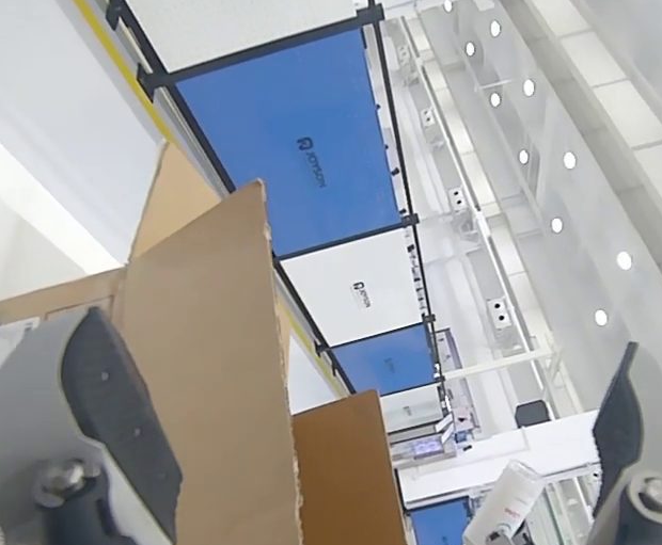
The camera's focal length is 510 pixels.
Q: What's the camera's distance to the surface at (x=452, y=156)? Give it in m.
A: ~7.586 meters
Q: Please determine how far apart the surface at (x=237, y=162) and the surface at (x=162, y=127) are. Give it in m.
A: ~0.479 meters
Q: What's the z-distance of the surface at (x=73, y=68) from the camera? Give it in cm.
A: ~196.1 centimeters
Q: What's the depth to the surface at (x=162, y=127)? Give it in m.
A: ~2.616 meters
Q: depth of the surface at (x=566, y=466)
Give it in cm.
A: ~462.2 centimeters
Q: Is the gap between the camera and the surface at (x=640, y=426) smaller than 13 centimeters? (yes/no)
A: Yes
